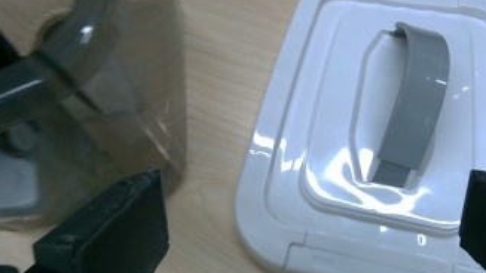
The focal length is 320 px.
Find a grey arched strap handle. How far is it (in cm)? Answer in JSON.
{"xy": [415, 106], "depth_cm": 17.6}
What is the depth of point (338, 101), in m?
0.219
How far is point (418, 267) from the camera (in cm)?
17.0
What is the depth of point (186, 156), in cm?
21.4
